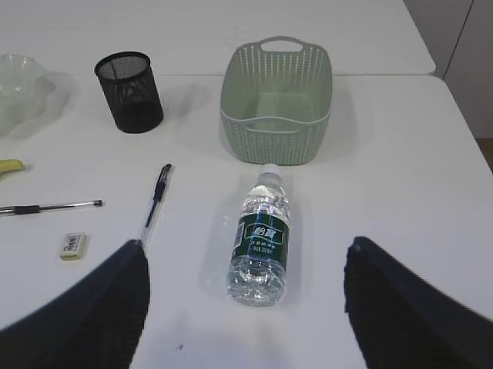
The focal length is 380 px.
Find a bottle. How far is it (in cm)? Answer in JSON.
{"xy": [257, 267], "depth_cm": 37.9}
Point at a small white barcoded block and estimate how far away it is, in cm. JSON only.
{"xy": [74, 241], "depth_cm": 46.2}
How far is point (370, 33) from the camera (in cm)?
80.0
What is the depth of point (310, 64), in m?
0.626
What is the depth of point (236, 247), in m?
0.402
